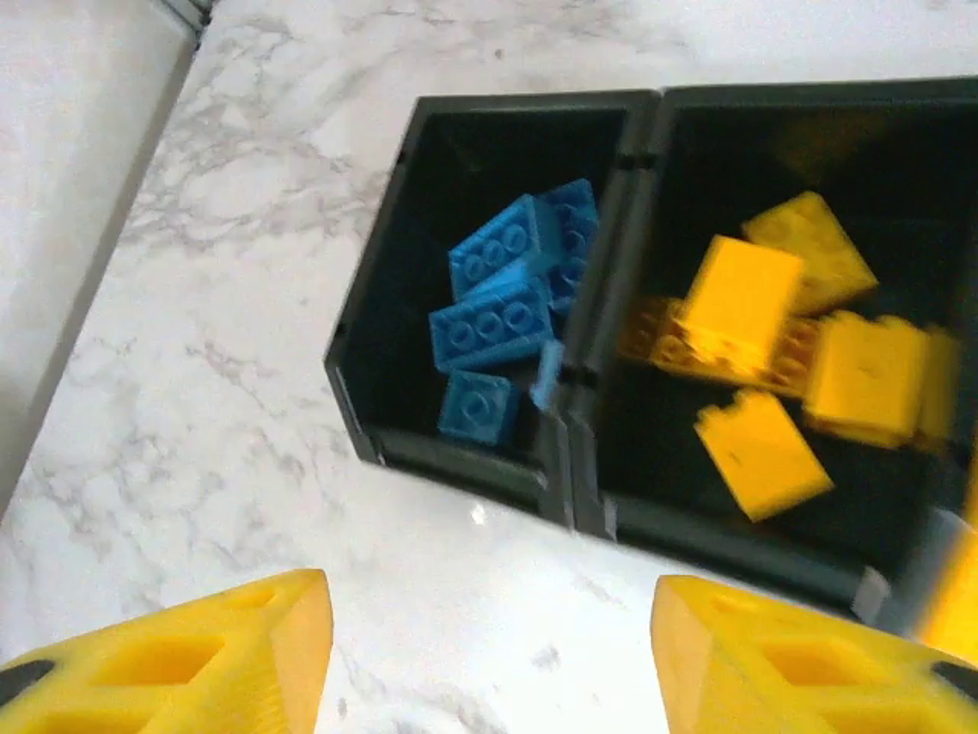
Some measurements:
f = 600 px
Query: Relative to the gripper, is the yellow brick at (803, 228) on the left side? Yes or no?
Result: no
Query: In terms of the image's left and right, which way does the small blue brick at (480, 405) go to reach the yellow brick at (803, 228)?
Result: right
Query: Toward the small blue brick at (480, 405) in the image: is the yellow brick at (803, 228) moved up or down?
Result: down
